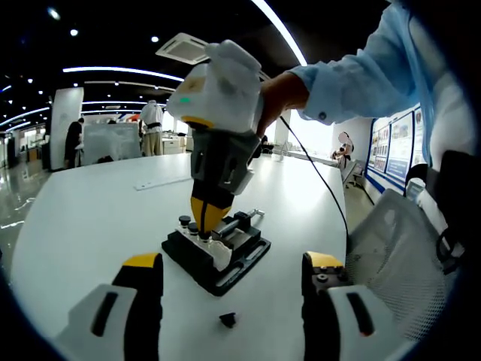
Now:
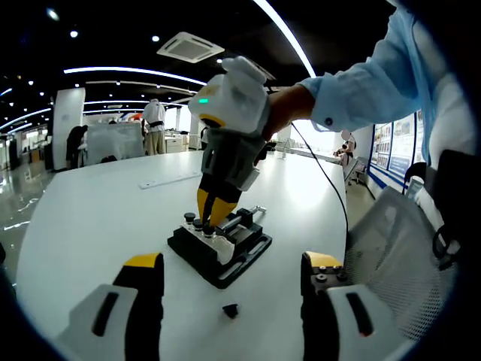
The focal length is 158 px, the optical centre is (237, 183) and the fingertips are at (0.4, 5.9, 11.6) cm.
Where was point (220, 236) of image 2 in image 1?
[217, 241]
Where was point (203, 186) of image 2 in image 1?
[195, 189]
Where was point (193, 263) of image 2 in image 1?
[188, 269]
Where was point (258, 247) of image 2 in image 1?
[256, 252]
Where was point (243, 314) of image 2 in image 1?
[241, 323]
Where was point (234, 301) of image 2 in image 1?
[232, 310]
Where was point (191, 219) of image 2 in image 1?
[186, 223]
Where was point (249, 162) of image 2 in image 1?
[243, 164]
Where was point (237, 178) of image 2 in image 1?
[230, 181]
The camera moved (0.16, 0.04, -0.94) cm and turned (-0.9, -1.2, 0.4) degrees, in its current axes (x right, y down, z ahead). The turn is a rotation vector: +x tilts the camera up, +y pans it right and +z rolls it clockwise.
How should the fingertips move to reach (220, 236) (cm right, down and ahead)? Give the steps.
In image 1: (217, 241)
Lens distortion: small
With the camera's turn undone = (217, 241) rotated by (0.9, 1.2, -0.4) degrees = (221, 238)
Disparity in y = 238 - 236 = 2 px, too small to triangulate
Depth by eye ≈ 21.6 cm
Right of the camera ≈ -2.5 cm
Down from the camera ≈ 7.6 cm
From the fingertips = (right, down, depth) - fingertips = (-2.5, 7.6, 21.6) - (0.4, 5.9, 11.6) = (-2.9, 1.7, 10.0) cm
Between the fingers? no
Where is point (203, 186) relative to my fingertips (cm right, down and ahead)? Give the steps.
In image 1: (195, 189)
Lens distortion: small
With the camera's turn undone = (195, 189) rotated by (0.9, 1.2, -0.4) degrees = (199, 187)
Disparity in x = 199 - 203 = -4 px, too small to triangulate
Depth by eye ≈ 21.8 cm
Right of the camera = (x - centre x) · depth / focal length = (203 - 237) · 21.8 / 158 = -4.7 cm
Down from the camera = (y - centre y) · depth / focal length = (186 - 183) · 21.8 / 158 = 0.4 cm
From the fingertips = (right, down, depth) - fingertips = (-4.7, 0.4, 21.8) - (0.4, 5.9, 11.6) = (-5.1, -5.5, 10.2) cm
Between the fingers? no
